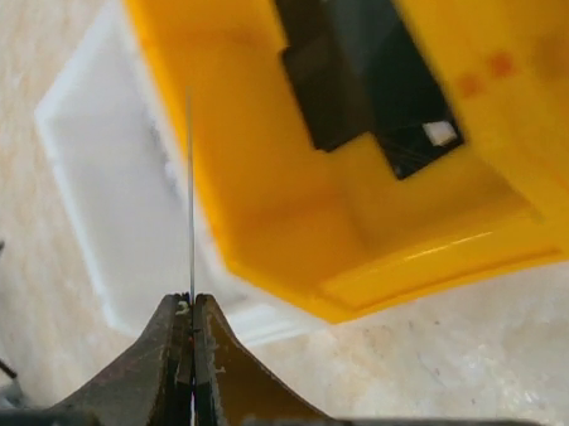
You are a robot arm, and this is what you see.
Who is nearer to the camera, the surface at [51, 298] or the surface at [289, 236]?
the surface at [289, 236]
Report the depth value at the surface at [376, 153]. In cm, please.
about 25.7 centimetres
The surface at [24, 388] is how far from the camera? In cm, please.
about 65.6 centimetres
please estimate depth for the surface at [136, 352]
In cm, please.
about 9.6 centimetres
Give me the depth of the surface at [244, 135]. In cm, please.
about 24.9 centimetres
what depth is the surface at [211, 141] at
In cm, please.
about 23.3 centimetres
